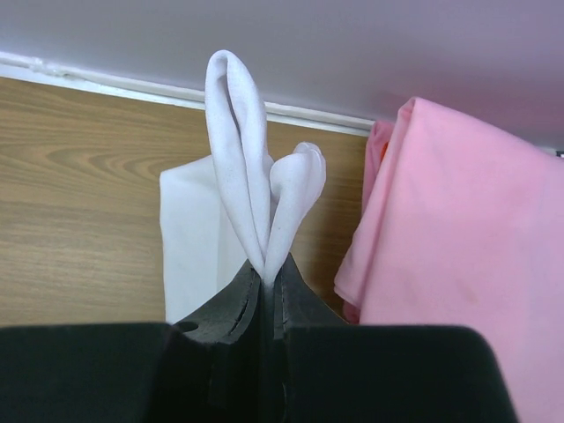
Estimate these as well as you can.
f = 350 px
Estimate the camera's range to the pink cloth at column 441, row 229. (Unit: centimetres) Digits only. 23.6
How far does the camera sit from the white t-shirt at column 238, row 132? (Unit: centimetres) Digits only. 13.0
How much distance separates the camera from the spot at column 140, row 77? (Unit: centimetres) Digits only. 31.5
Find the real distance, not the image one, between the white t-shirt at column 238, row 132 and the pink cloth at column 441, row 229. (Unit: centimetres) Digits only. 16.8
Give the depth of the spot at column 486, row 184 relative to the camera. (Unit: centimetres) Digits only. 24.8
